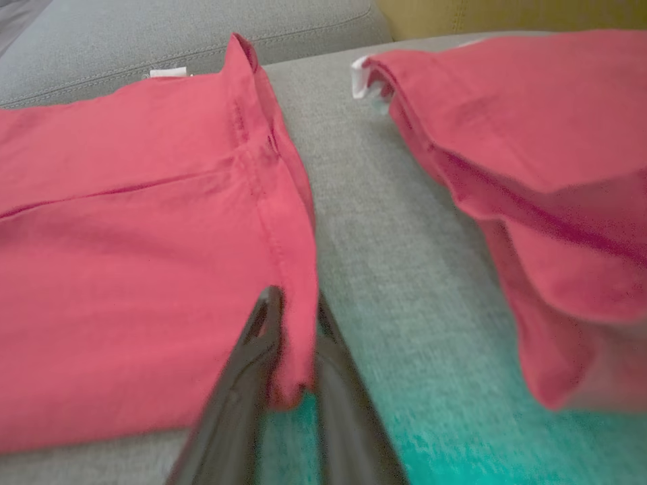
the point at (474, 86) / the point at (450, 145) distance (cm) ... 2.3
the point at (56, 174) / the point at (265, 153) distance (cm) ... 10.2
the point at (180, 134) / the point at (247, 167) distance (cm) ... 5.4
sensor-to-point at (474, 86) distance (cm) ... 10.3
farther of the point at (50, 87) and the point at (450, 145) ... point at (50, 87)
